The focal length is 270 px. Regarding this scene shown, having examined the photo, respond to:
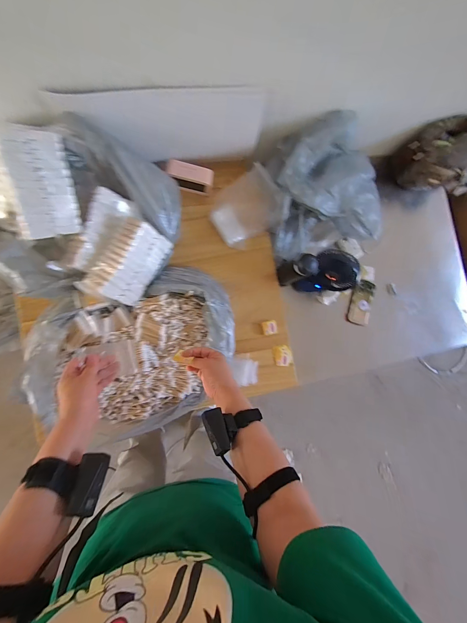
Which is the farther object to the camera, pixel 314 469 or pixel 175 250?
pixel 314 469

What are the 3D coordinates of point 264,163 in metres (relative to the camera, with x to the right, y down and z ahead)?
(0.096, -0.464, 0.842)

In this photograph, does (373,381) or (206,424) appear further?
(373,381)

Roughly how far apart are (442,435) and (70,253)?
2.27 m

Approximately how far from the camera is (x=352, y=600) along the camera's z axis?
236 millimetres

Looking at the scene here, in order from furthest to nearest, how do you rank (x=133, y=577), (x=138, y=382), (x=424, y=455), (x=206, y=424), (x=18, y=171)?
(x=424, y=455) → (x=138, y=382) → (x=18, y=171) → (x=206, y=424) → (x=133, y=577)

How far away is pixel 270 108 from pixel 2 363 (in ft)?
4.52

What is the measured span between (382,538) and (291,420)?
2.619 ft

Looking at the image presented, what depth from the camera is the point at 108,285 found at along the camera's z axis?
63.5 cm

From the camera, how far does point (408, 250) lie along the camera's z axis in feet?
4.43

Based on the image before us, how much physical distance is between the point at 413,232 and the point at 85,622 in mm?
1616

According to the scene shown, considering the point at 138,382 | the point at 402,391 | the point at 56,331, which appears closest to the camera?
the point at 56,331

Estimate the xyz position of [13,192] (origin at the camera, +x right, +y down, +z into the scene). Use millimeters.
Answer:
(-442, -240, 541)

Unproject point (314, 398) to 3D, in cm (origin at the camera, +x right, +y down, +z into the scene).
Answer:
(43.1, 46.3, 142.4)

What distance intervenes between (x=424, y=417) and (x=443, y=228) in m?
1.18

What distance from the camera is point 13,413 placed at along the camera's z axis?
3.678 ft

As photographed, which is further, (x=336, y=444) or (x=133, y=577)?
(x=336, y=444)

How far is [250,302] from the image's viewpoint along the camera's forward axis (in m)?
0.98

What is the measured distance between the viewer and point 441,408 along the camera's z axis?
1669 mm

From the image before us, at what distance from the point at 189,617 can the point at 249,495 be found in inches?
7.36

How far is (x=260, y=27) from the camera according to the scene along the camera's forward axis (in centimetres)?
58.0

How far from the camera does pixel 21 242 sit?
612 mm

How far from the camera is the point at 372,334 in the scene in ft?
5.01
